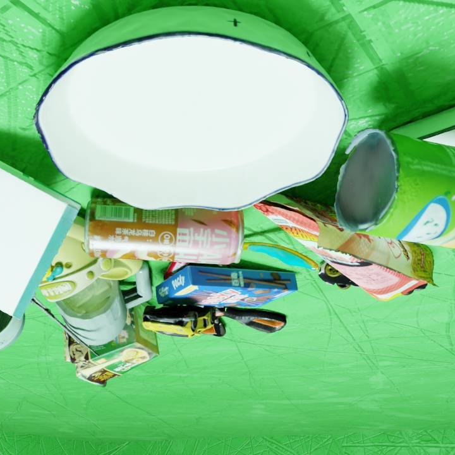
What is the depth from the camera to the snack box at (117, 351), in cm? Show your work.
Opposite edges: (73, 363), (155, 333)
Physical size across the line of sight ≈ 12.6 cm
Size in the image = √((155 − 73)² + (363 − 333)²) = 87 px
Focal length ≈ 580 px
Distance from the camera = focal length × physical size ÷ size in the image = 580 × 12.6 ÷ 87 = 84.0 cm
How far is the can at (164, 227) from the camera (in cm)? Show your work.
Opposite edges: (84, 226), (243, 237)
Physical size across the line of sight ≈ 15.2 cm
Size in the image = √((243 − 84)² + (237 − 226)²) = 159 px
Distance from the camera = focal length × physical size ÷ size in the image = 580 × 15.2 ÷ 159 = 55.4 cm
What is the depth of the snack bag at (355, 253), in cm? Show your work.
Opposite edges: (254, 206), (432, 277)
Physical size across the line of sight ≈ 17.6 cm
Size in the image = √((432 − 254)² + (277 − 206)²) = 192 px
Distance from the camera = focal length × physical size ÷ size in the image = 580 × 17.6 ÷ 192 = 53.2 cm
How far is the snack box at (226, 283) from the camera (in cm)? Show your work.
Opposite edges: (159, 284), (295, 291)
Physical size across the line of sight ≈ 16.9 cm
Size in the image = √((295 − 159)² + (291 − 284)²) = 136 px
Distance from the camera = focal length × physical size ÷ size in the image = 580 × 16.9 ÷ 136 = 72.1 cm
